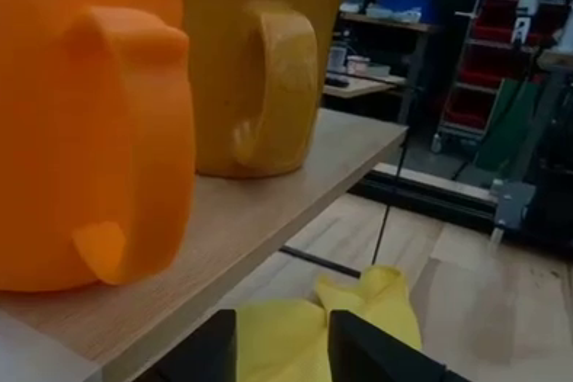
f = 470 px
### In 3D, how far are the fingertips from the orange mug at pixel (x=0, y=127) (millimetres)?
83mm

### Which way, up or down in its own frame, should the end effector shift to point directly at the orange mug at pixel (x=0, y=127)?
up

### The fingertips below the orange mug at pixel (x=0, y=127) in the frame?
yes

